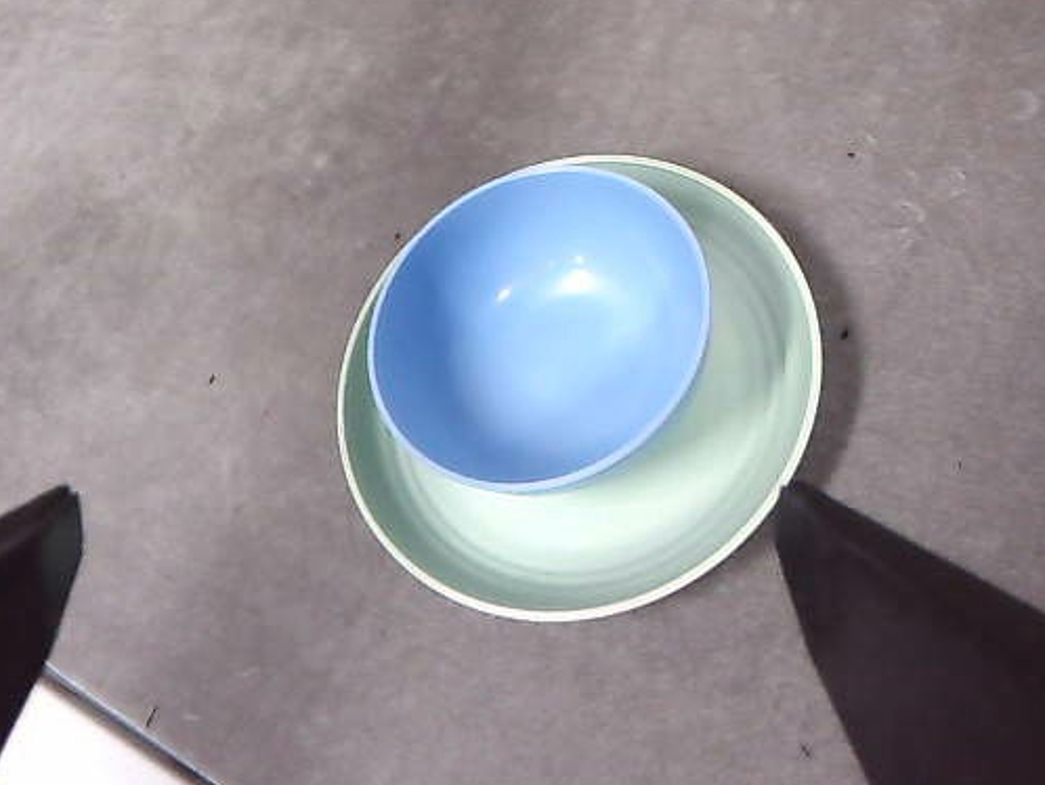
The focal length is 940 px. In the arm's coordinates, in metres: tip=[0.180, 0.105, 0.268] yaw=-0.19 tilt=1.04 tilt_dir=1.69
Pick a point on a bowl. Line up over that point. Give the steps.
Bowl: pixel (538, 320)
Going straight down, the gripper lands at: (779, 764)
Offset right in the picture ~ -0.065 m
Offset up in the picture ~ 0.178 m
Picture right, in the arm's axes = (cos(yaw), sin(yaw)) = (cos(-0.19), sin(-0.19)) = (0.982, -0.189)
Picture up, in the arm's axes = (-sin(yaw), cos(yaw)) = (0.189, 0.982)
Move = offset right * picture right + offset up * picture up = -0.065 * (0.982, -0.189) + 0.178 * (0.189, 0.982) = (-0.030, 0.187) m
Target = tip + move = (0.180, 0.105) + (-0.030, 0.187) = (0.150, 0.292) m
Distance to move = sqrt((-0.030)**2 + 0.187**2) = 0.189 m
Lined up to begin with (within 0.02 m)? 0.189 >= 0.02, so no
